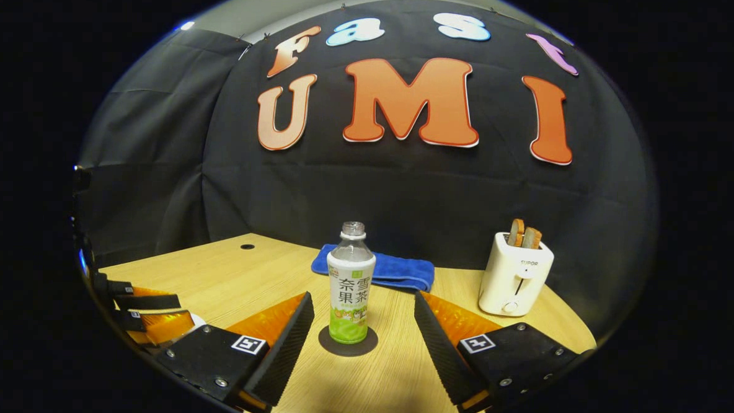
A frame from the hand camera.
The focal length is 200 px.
Tell me which of the spot at pixel [328, 210] and the coaster sits nearer to the lens. If something is missing from the image, reply "none".
=> The coaster.
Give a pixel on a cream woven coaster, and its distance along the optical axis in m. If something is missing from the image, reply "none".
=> none
Measure the bottle at [351, 286] to the spot at pixel [415, 63], straight line. Round it. If something is missing from the image, reply "none".
=> Roughly 0.62 metres.
